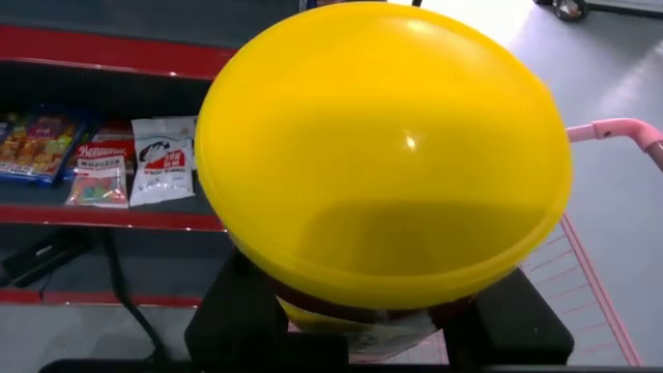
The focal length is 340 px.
Give the 3D distance separating the point at <566, 101> and the point at <614, 285>.
[1] 1.34 m [2] 4.96 m [3] 0.70 m [4] 2.58 m
[1]
Depth check: which is nearer the camera, the point at <614, 285> or the point at <566, 101>?
[1] the point at <614, 285> [2] the point at <566, 101>
[1]
how far away is the point at <188, 273> from the camera in this shot
[1] 0.12 m [2] 0.25 m [3] 1.04 m [4] 0.51 m
[3]
Give me the range from the camera to the point at <83, 207>.
[1] 0.34 m [2] 0.72 m
[2]
Is the point at <202, 45> at less than 0.3 m from the camera?
[1] Yes [2] No
[2]
Can you estimate how far the point at <83, 207> is from the point at <188, 273>?
[1] 0.20 m [2] 0.40 m [3] 0.10 m [4] 0.05 m
[2]
